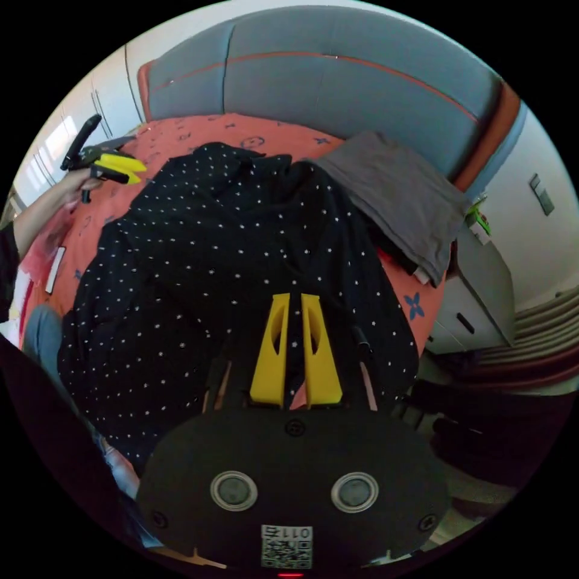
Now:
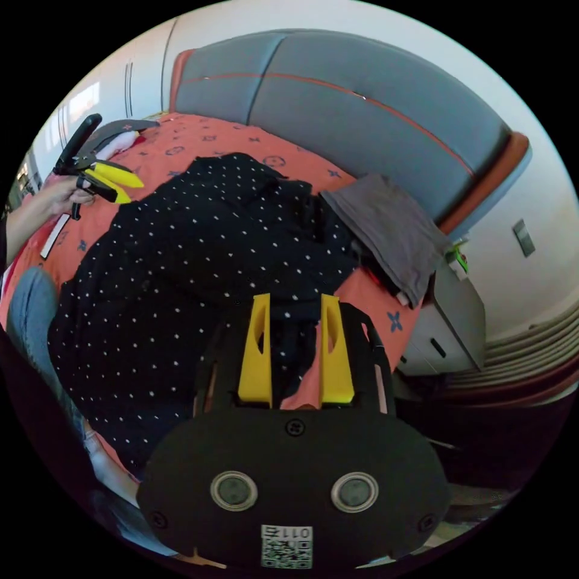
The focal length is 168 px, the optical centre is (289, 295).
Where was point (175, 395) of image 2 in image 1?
[168, 414]
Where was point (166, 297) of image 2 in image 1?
[147, 314]
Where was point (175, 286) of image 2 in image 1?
[154, 301]
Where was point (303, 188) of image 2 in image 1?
[281, 161]
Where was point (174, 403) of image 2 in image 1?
[169, 421]
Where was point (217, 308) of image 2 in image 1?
[195, 319]
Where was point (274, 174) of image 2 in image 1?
[249, 154]
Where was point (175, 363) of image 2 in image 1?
[164, 382]
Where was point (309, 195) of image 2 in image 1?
[288, 167]
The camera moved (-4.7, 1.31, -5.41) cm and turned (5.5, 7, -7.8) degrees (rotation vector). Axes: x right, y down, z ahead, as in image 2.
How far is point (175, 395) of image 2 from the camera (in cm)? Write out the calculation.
Same point in image 1: (168, 414)
Lens distortion: too large to triangulate
Estimated depth ≈ 17.8 cm
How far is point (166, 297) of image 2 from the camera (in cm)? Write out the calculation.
Same point in image 1: (147, 314)
Lens distortion: too large to triangulate
Estimated depth ≈ 22.6 cm
